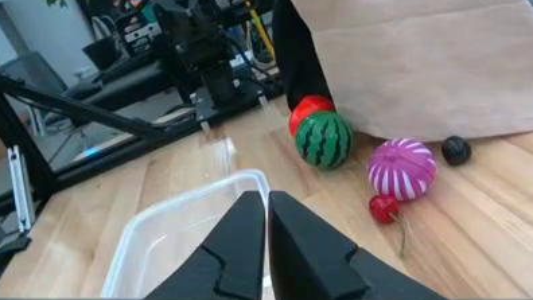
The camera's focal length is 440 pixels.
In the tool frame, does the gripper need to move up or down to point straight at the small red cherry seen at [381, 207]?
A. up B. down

B. down

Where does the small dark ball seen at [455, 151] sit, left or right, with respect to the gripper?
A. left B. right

B. right

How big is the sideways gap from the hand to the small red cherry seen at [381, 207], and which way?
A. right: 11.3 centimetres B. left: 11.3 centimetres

A. right: 11.3 centimetres

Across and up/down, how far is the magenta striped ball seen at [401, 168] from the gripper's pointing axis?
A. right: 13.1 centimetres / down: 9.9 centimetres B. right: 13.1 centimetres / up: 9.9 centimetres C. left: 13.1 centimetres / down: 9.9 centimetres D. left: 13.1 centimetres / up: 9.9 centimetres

A. right: 13.1 centimetres / down: 9.9 centimetres

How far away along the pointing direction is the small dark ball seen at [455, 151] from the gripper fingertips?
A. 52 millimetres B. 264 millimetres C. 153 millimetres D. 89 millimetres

B. 264 millimetres

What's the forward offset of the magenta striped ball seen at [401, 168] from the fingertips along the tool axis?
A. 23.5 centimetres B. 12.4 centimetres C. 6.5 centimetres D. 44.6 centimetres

A. 23.5 centimetres

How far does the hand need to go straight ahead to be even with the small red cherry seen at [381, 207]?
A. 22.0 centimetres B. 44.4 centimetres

A. 22.0 centimetres

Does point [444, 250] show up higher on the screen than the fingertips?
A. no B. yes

A. no

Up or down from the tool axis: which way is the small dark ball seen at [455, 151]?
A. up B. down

B. down

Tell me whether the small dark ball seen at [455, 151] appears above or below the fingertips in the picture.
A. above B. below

A. above

